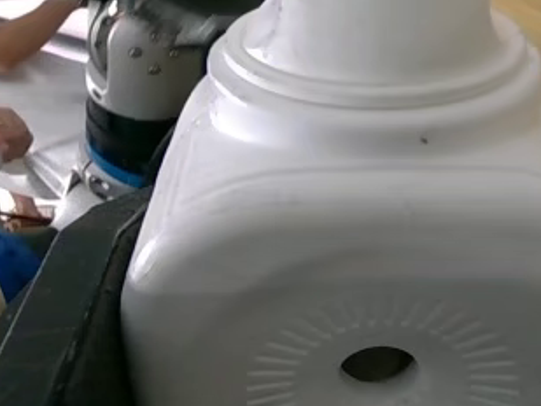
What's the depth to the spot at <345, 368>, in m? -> The spot at <345, 368> sits about 0.08 metres away.
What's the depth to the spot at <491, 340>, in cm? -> Maybe 7 centimetres.
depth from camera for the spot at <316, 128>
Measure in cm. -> 7 centimetres from the camera.
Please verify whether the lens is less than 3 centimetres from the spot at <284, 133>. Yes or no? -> no
